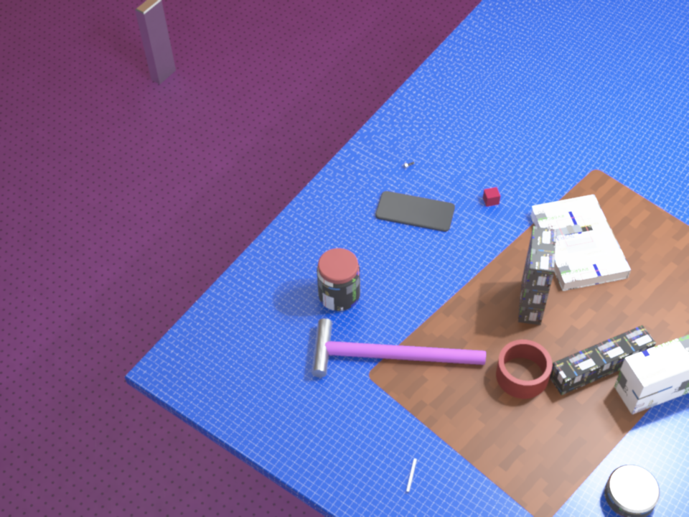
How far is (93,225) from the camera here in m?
3.229

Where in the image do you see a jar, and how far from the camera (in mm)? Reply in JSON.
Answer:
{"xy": [338, 279], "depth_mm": 1819}

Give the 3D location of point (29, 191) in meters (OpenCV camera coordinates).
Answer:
(-1.047, -0.223, 3.321)

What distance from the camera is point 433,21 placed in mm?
3792

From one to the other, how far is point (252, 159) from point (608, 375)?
6.072ft

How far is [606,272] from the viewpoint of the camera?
1.906 meters

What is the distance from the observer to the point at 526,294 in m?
1.799

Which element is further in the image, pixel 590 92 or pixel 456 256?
pixel 590 92

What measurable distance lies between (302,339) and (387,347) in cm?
16.4

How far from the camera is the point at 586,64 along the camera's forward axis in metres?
2.294

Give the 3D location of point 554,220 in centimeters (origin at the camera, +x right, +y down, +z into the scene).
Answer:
(41.6, -7.5, 198.4)

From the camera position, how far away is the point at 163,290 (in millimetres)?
3068

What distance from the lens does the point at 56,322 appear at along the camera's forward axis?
3.005 metres

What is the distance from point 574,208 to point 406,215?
1.101 ft

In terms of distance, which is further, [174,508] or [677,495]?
[174,508]

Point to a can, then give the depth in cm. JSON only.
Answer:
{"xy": [631, 491], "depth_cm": 163.3}

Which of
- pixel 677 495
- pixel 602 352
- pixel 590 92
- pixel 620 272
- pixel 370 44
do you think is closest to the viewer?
pixel 677 495

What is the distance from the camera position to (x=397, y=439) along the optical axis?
1.736m

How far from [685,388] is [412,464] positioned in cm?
50.2
